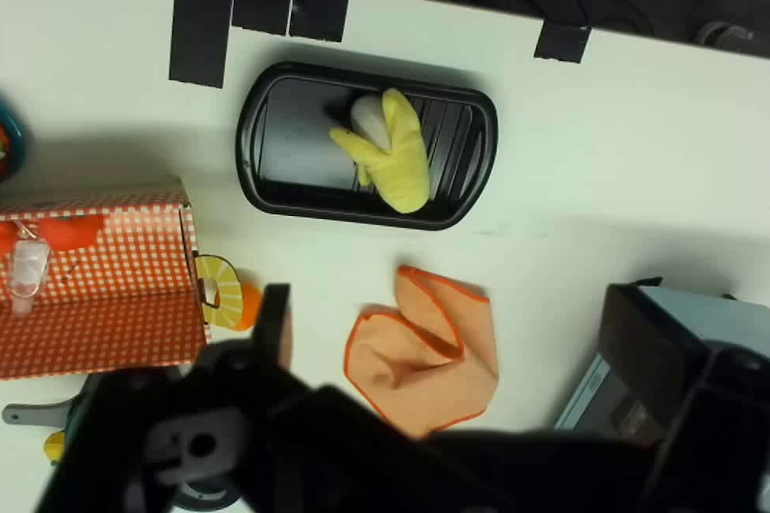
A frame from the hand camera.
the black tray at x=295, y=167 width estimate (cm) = 15.1
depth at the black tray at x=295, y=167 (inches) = 23.1
